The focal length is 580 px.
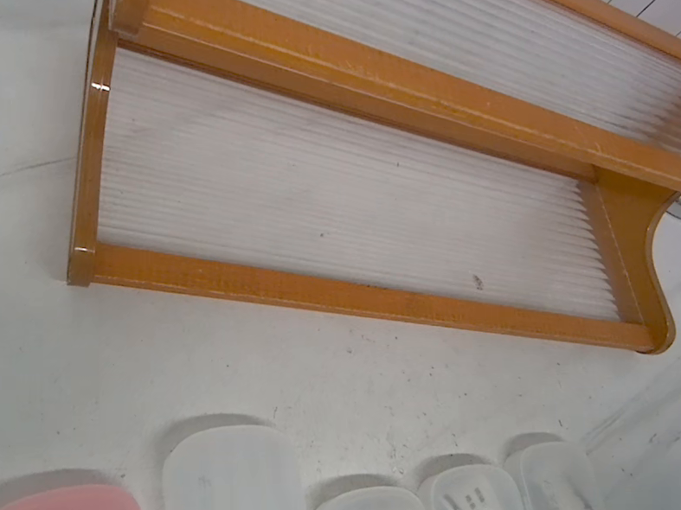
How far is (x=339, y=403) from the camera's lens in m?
0.369

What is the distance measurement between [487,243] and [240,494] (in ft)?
0.968

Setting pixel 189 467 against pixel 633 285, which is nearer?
pixel 189 467

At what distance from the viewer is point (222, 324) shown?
349mm

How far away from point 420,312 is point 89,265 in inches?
8.56

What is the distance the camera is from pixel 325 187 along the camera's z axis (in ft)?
1.433

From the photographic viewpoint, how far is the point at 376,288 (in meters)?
0.396

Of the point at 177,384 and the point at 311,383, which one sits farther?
the point at 311,383

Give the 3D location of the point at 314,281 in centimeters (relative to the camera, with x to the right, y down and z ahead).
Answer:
(-1.8, 1.7, 37.2)

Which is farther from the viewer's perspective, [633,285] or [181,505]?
[633,285]

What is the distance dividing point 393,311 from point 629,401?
0.261m

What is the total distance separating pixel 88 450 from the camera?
0.281 meters

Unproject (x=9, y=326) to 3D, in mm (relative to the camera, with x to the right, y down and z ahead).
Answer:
(-172, 35, 285)

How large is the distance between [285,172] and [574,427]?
29.3 centimetres

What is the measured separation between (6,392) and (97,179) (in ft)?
0.373

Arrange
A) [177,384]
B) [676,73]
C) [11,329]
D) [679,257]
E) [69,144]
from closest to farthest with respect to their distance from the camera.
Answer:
1. [11,329]
2. [177,384]
3. [69,144]
4. [676,73]
5. [679,257]

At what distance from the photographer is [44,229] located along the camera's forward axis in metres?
0.317

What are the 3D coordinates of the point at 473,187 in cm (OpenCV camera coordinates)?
(11.4, -5.4, 52.6)

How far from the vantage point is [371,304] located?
387mm

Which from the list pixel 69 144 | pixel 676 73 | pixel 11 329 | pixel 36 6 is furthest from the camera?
pixel 676 73

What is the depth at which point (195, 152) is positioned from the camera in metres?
0.390

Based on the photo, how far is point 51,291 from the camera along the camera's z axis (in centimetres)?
30.4

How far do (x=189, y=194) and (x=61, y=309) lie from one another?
10.9 centimetres
